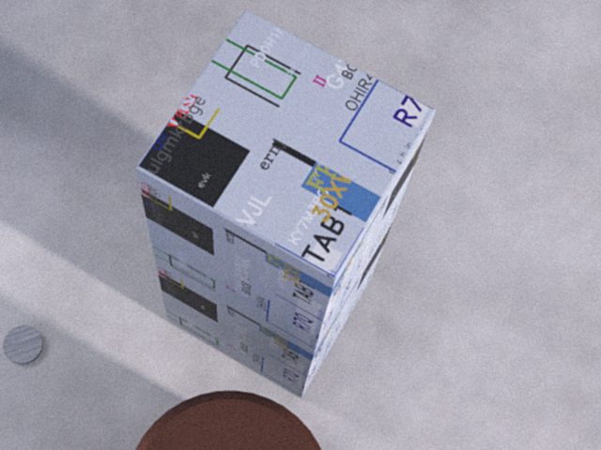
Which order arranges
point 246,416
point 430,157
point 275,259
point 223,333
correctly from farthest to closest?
point 430,157
point 223,333
point 246,416
point 275,259

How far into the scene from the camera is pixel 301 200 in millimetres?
351

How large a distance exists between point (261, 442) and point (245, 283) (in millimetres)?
58

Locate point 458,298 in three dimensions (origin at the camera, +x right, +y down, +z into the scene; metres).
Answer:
(0.077, 0.036, 0.538)

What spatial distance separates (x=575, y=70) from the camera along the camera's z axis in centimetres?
58.5

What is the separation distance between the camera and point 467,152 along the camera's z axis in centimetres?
56.6

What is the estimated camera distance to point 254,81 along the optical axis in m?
0.365

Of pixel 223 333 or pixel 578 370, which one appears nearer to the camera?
pixel 223 333

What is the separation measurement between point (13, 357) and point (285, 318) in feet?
0.545

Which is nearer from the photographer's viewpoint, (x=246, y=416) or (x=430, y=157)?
(x=246, y=416)

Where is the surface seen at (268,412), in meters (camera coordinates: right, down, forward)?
(-0.012, 0.068, 0.404)

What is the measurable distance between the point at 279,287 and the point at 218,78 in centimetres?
7.4

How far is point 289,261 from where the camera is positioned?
1.151 feet

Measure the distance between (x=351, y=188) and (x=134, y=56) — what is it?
0.254 m

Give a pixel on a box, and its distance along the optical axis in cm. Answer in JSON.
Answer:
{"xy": [276, 197], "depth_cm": 35.1}

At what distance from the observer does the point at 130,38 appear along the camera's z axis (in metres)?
0.577

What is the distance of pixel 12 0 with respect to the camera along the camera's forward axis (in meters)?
0.581

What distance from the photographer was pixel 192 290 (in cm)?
45.0
